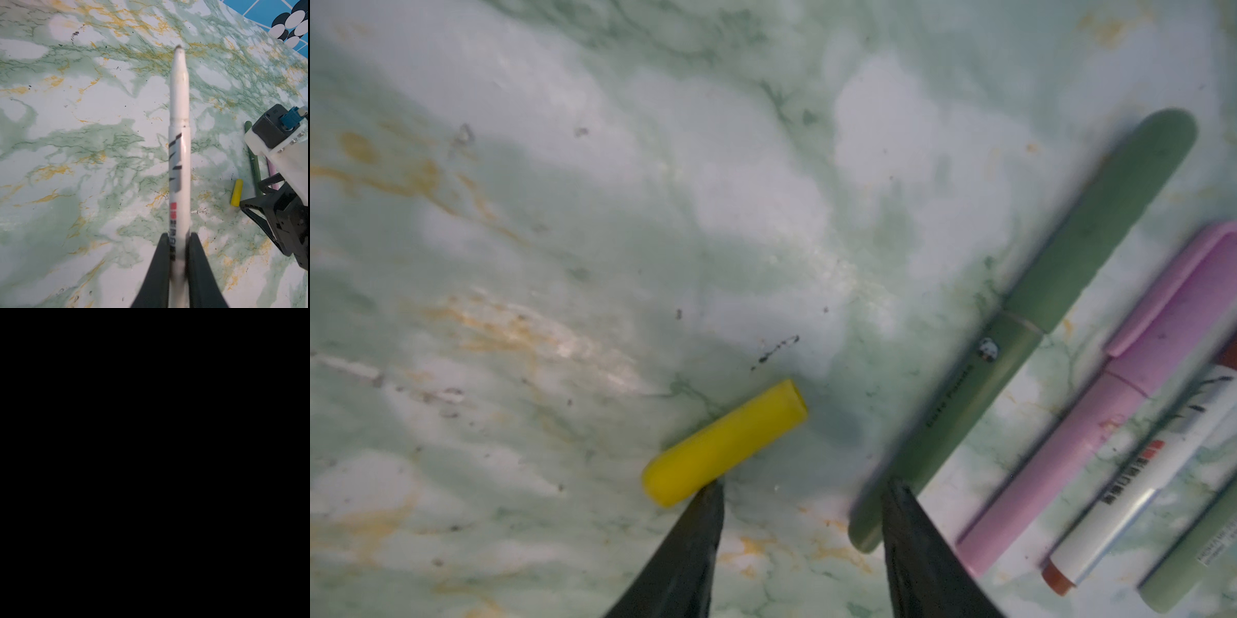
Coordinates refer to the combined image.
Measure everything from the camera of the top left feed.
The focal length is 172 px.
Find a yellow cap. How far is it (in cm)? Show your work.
Position in the image: (236, 192)
Edges: (234, 206), (239, 179)
Span in pixels = sqrt((239 - 234)^2 + (206 - 179)^2) = 27 px
Physical span: about 3.9 cm
Depth = focal length * physical span / span in pixels = 172 * 3.9 / 27 = 24.8 cm
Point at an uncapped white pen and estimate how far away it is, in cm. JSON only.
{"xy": [179, 133], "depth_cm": 7.5}
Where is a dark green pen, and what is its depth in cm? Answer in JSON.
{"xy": [253, 160], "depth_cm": 30.3}
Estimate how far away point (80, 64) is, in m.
0.208
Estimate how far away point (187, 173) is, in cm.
7.8
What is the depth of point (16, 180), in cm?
14.8
